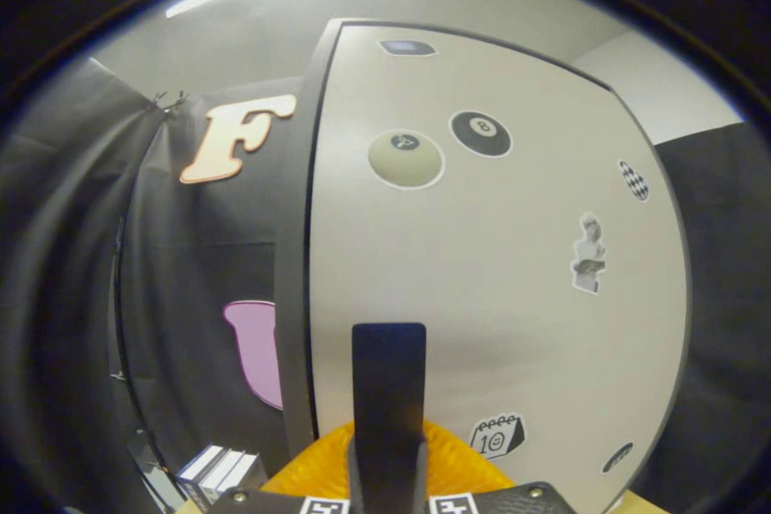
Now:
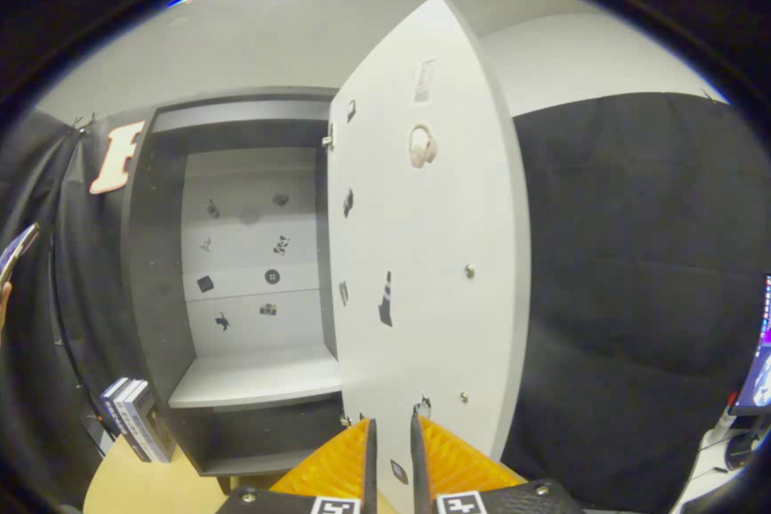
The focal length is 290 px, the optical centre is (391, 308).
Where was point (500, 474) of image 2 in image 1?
on the gripper
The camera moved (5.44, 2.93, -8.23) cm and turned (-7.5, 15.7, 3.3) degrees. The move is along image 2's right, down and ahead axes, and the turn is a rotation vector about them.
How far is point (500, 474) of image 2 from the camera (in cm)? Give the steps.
In image 1: it moves with the camera, so can't triangulate
Depth by eye: about 8.6 cm
